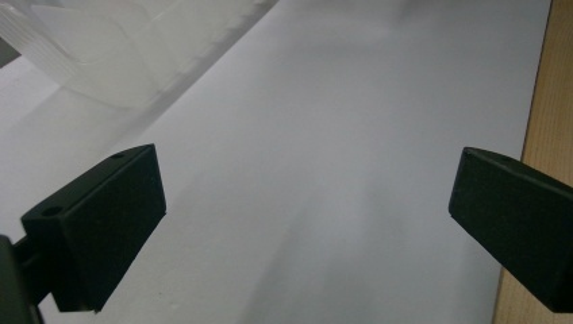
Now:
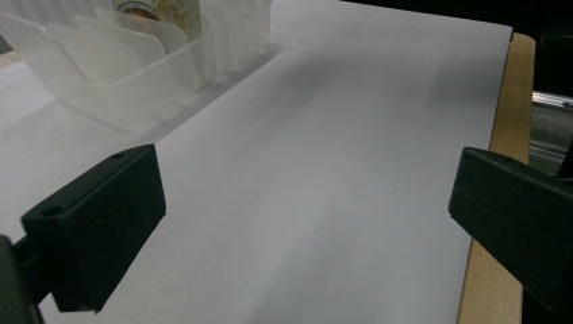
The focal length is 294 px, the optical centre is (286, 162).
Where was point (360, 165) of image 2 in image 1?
[376, 112]
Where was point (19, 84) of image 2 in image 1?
[26, 76]
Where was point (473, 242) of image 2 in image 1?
hidden
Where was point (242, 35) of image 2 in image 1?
out of view
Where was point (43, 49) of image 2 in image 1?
[25, 33]
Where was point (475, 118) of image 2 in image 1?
[516, 37]
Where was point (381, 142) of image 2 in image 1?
[401, 83]
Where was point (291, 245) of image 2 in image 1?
[303, 209]
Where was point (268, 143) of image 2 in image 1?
[273, 102]
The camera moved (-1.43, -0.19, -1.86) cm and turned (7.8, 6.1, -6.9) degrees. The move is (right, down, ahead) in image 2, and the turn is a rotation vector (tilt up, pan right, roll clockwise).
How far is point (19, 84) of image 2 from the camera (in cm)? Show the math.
In image 1: (26, 76)
Lens distortion: small
Without the rotation = (26, 76) rotated by (-7.8, -6.1, 6.9) degrees = (-12, 77)
Disparity in x = -12 - 19 = -31 px
Pixels from centre = -12 - 286 = -298 px
Depth = (focal length * move right - pixels from centre * move ahead) / disparity = (294 * (-1.43) - (-298) * (-1.86)) / (-31) = (-420.42 - 554.28) / (-31) = -974.7 / (-31) = 31.4 cm
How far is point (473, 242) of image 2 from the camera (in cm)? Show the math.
In image 1: hidden, so can't triangulate
Depth: about 17.1 cm
